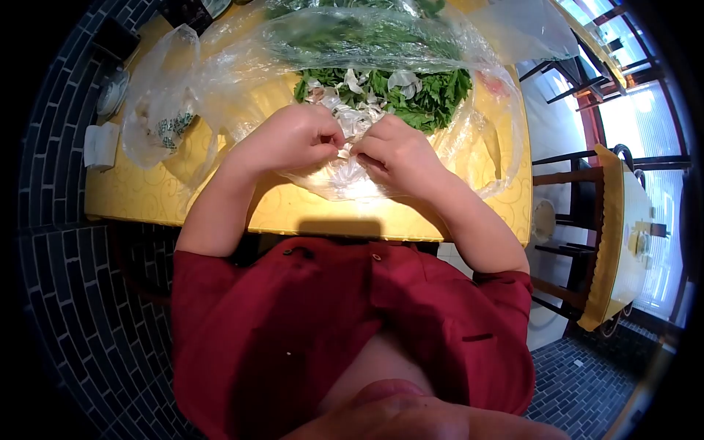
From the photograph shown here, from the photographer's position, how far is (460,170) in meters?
0.327

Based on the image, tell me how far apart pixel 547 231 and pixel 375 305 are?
4.022 ft

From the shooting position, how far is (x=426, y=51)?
0.202m

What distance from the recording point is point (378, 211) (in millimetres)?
333

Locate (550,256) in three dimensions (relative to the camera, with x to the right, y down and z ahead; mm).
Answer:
(1406, 230, 1134)

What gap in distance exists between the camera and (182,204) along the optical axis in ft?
1.029

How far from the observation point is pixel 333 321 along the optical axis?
7.13 inches

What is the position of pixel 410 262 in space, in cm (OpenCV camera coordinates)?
(7.2, 4.8, 27.7)

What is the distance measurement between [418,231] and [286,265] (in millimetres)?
202

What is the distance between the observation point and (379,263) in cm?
26.4

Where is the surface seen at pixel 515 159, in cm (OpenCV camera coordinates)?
(25.1, -10.1, 27.5)

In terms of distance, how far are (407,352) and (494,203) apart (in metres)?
0.301

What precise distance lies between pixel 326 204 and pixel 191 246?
0.675 feet

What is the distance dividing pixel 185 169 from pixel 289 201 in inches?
8.30

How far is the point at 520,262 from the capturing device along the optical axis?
0.894ft

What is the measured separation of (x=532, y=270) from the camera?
112.5cm

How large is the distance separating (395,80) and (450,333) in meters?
0.306

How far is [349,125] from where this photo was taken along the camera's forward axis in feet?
0.934
